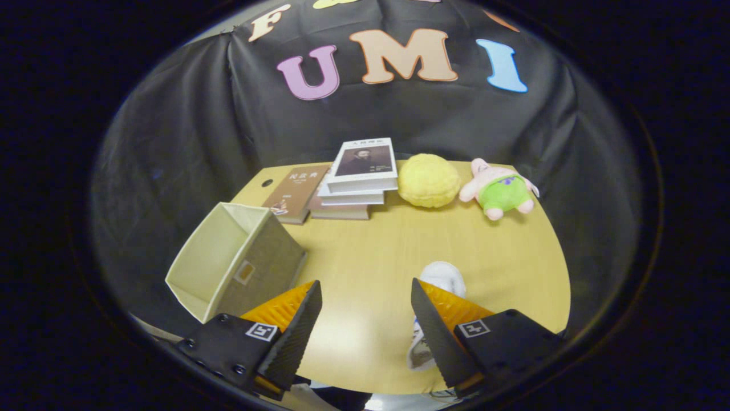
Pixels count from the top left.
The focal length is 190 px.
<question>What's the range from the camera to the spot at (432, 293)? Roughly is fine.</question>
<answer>About 0.12 m.</answer>
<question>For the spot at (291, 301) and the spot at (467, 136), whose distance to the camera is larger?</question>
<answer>I'd go with the spot at (467, 136).</answer>
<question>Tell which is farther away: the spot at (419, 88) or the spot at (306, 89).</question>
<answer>the spot at (306, 89)</answer>
